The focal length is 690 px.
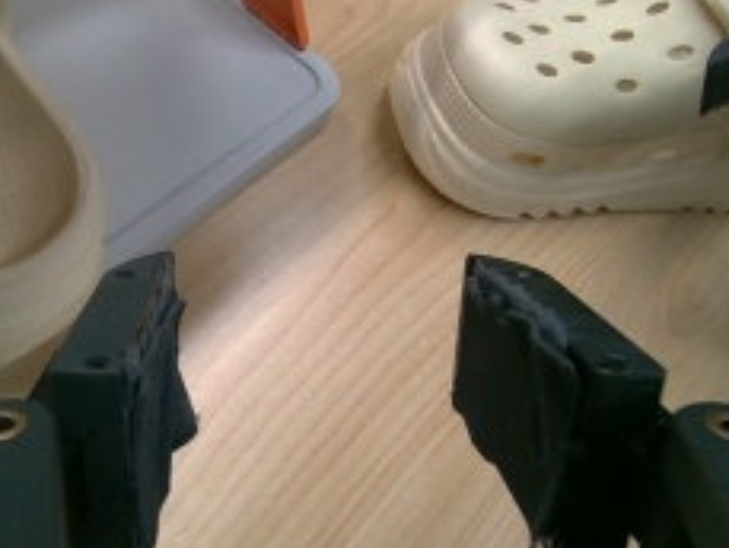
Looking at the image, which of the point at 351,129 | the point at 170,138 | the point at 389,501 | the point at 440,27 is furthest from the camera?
the point at 351,129

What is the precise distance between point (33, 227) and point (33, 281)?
0.098ft

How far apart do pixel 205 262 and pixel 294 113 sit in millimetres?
85

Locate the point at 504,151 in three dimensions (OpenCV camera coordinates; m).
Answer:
(0.056, -0.050, 0.299)

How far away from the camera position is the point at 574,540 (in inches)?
3.30

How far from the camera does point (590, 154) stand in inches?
12.34

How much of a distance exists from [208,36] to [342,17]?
8.7 cm

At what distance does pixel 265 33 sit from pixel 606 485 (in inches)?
11.35

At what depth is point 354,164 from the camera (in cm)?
31.9

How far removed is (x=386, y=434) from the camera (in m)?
0.25

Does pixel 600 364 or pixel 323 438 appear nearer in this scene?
pixel 600 364

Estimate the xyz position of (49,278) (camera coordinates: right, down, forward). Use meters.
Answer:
(-0.085, 0.001, 0.176)

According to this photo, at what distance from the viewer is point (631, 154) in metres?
0.33

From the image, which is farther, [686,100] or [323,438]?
[686,100]

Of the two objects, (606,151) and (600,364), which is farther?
(606,151)

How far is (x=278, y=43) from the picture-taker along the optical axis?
12.77 inches

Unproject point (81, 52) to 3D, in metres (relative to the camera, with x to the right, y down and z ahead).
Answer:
(-0.119, -0.094, 0.280)

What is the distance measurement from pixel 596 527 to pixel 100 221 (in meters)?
0.16

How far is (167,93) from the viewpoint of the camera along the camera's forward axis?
0.28m

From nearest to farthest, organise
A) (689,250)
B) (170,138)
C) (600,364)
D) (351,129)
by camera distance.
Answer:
1. (600,364)
2. (170,138)
3. (351,129)
4. (689,250)

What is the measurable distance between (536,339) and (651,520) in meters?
0.02

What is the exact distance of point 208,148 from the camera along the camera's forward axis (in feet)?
0.91

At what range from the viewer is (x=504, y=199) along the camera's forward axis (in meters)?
0.32
